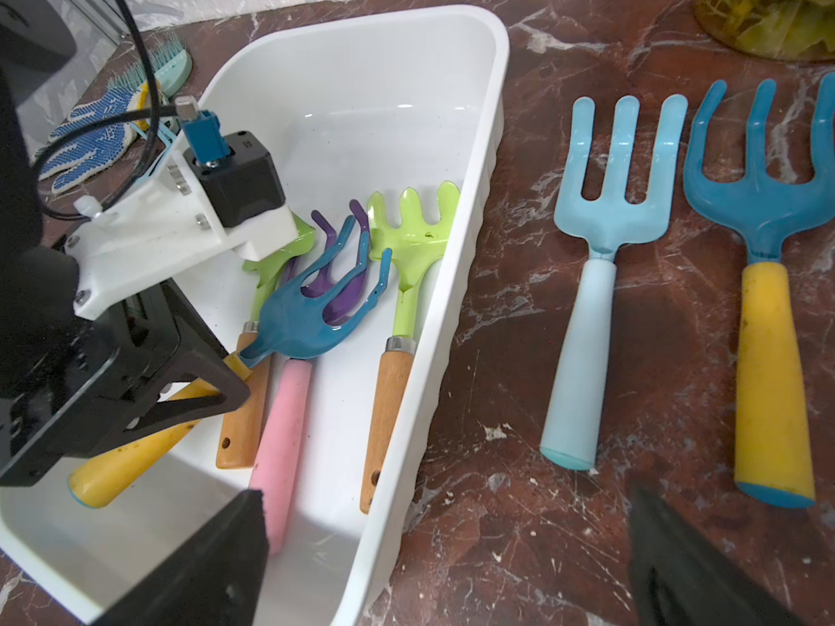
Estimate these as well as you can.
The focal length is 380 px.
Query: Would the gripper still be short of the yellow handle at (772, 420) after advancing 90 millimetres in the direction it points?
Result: No
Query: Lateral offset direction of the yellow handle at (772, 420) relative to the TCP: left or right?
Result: Right
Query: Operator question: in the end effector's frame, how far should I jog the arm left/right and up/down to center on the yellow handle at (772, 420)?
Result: Right 140 millimetres, down 33 millimetres
